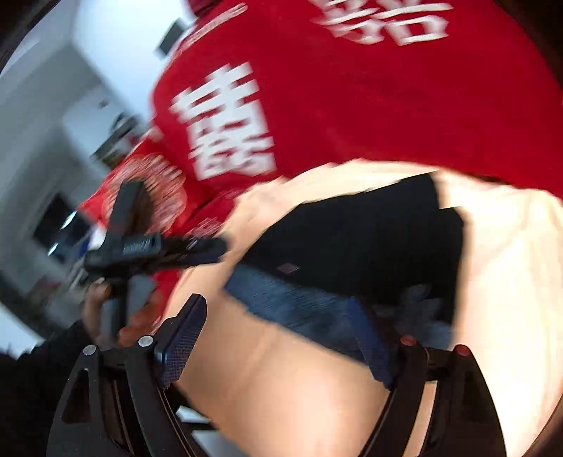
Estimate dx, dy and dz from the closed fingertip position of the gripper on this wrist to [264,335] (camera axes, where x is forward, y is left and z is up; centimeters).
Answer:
(15.4, 1.8, -9.7)

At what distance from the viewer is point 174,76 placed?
20.19 inches

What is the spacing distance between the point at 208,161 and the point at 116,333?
608 millimetres

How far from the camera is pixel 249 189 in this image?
59.6 cm

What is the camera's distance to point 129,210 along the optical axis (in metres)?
0.176

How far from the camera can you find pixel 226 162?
0.608 meters

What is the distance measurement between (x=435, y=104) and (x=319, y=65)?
0.225 metres

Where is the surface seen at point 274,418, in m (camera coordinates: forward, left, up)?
(0.191, 0.001, -0.208)

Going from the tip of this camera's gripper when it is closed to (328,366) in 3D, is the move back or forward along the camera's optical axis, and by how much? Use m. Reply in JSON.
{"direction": "forward", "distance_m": 0.075}

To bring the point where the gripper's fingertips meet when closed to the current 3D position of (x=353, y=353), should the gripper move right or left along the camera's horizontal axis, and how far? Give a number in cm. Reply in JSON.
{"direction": "right", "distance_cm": 8.1}

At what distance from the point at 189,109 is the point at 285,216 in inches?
20.03

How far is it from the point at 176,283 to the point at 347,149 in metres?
0.482

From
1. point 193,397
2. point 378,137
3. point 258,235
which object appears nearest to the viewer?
point 193,397

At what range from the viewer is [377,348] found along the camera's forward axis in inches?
3.24

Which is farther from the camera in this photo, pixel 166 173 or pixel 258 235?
pixel 166 173

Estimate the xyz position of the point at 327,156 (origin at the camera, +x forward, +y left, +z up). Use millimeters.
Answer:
(435, -110, 182)

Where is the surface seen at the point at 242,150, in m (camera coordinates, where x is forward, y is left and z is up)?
(0.546, 0.089, 0.242)

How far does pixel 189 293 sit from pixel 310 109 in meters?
0.455

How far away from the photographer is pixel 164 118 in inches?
26.15

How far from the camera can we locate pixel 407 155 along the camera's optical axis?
0.313m

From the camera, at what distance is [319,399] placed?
0.181 metres

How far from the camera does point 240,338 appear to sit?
0.301 m

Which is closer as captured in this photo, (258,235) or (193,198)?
(258,235)

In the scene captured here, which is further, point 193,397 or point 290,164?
point 290,164

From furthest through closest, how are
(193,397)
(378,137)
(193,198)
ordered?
(193,198), (378,137), (193,397)

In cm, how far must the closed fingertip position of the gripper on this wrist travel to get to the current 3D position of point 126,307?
15.4

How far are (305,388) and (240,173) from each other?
0.551m
